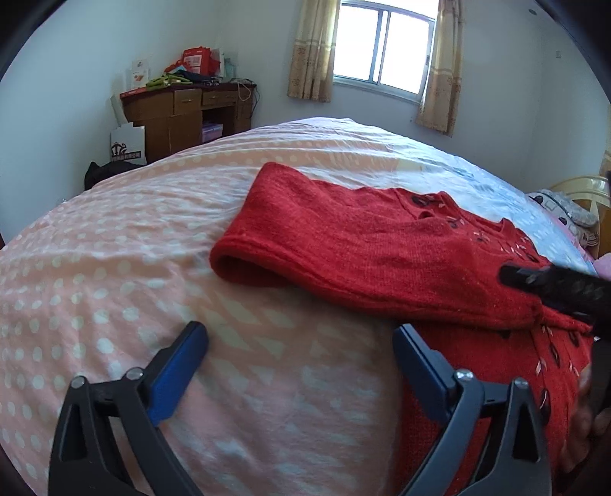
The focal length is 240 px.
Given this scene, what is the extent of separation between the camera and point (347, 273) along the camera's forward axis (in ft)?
0.433

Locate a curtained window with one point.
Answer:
(386, 49)

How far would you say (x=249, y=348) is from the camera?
10.4 centimetres

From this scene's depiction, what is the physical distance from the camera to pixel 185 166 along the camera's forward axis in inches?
10.05

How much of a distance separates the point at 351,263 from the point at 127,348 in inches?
5.30

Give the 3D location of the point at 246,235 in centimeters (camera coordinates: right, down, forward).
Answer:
(-2.9, -1.4, 12.6)

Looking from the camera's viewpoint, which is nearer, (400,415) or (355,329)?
(400,415)

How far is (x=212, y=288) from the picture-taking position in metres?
0.126

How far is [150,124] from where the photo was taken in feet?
3.863

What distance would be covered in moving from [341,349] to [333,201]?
13.2 cm

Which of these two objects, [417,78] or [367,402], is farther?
[417,78]

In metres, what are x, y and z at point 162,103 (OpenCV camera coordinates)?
(-0.884, -1.031, 1.072)

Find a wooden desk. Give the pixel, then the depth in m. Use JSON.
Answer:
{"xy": [183, 114], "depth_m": 1.220}

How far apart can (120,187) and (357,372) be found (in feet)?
0.997

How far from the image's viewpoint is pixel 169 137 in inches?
47.91

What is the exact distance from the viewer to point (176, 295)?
0.116 metres

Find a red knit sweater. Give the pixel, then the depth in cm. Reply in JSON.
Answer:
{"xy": [381, 252], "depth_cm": 15.3}

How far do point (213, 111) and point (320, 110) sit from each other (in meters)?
0.996

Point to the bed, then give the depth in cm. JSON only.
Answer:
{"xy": [153, 267], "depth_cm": 12.8}

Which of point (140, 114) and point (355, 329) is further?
point (140, 114)

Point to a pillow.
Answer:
[564, 214]

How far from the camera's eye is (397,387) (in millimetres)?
97
